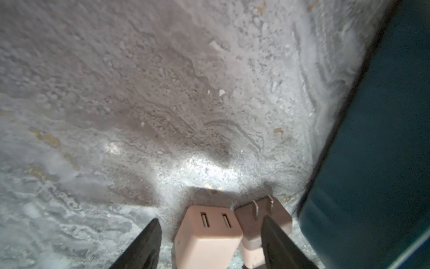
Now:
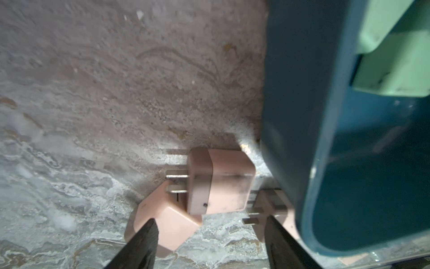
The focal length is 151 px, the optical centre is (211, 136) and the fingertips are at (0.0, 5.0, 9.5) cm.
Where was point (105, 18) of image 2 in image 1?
[191, 88]
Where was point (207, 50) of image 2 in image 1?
[262, 129]
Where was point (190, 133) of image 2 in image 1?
[222, 190]
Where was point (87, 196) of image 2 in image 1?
[97, 239]
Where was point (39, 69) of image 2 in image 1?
[104, 116]
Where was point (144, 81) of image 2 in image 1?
[202, 144]
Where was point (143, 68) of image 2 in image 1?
[206, 133]
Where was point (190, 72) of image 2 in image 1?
[243, 143]
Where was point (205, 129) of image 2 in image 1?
[236, 188]
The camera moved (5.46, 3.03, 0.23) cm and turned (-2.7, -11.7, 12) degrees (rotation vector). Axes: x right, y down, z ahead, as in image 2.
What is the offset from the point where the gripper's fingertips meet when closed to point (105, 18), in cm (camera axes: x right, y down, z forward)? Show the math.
Match in image 1: (191, 88)
Lens distortion: small
Without the rotation = (191, 88) rotated by (2.7, 11.7, -12) degrees = (211, 83)
Shift in x = 211 - 105 = 106 px
Pixels from centre = 211 - 211 = 0 px
Depth = (focal length * move right - pixels from centre * move ahead) / shift = (151 * 5.46 - 0 * 0.23) / 106 = (824.46 - 0) / 106 = 824.46 / 106 = 7.8 cm
Right of the camera ≈ -5.5 cm
Down from the camera ≈ -5.7 cm
From the fingertips = (right, down, depth) - fingertips = (-5.5, -5.7, 7.8) - (0.0, 5.0, 9.5) = (-5.5, -10.7, -1.7) cm
Is that point where the fingertips would close? no
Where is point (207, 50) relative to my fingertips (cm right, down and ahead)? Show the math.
Match in image 1: (262, 129)
Lens distortion: small
Without the rotation = (262, 129) rotated by (2.7, 11.7, -12) degrees = (296, 106)
Shift in x = 296 - 207 = 89 px
Pixels from centre = 296 - 211 = 85 px
Depth = (focal length * move right - pixels from centre * move ahead) / shift = (151 * 5.46 - 85 * 0.23) / 89 = (824.46 - 19.55) / 89 = 804.91 / 89 = 9.0 cm
Right of the camera ≈ -0.2 cm
Down from the camera ≈ -4.9 cm
From the fingertips = (right, down, depth) - fingertips = (-0.2, -4.9, 9.0) - (0.0, 5.0, 9.5) = (-0.2, -9.9, -0.5) cm
Is that point where the fingertips would close? no
